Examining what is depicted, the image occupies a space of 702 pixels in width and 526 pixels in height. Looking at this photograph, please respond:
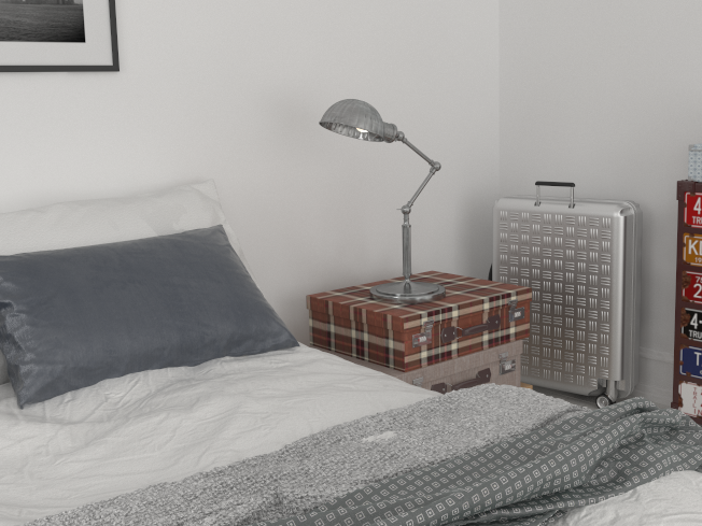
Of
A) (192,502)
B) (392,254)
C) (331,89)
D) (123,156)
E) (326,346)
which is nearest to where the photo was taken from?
(192,502)

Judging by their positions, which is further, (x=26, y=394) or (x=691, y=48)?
(x=691, y=48)

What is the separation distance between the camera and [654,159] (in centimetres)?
375

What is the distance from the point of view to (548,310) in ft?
12.7

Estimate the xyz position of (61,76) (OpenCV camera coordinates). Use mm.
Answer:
(-901, -581, 2973)

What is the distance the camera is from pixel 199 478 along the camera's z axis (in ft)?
5.92

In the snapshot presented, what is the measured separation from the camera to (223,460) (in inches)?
76.0

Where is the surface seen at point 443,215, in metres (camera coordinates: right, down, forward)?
(0.40, -0.21, 4.16)

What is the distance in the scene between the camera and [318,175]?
3.68 metres

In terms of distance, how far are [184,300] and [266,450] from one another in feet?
2.43

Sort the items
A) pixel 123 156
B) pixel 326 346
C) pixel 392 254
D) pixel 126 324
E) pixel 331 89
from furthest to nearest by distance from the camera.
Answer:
pixel 392 254
pixel 331 89
pixel 326 346
pixel 123 156
pixel 126 324

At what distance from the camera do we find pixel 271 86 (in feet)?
11.4

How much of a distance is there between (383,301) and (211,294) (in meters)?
0.81

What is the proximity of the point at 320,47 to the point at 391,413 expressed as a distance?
192 centimetres

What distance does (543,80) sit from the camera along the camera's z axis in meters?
4.10

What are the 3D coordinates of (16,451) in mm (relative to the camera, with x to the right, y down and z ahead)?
(-718, 404, 2065)

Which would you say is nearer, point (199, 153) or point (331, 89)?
point (199, 153)

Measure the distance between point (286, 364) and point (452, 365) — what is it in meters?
0.80

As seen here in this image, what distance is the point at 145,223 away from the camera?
9.48 ft

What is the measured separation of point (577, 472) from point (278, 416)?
695 mm

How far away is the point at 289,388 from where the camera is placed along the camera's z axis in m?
2.33

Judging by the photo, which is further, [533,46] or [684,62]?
[533,46]

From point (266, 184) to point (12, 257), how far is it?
1.20 m
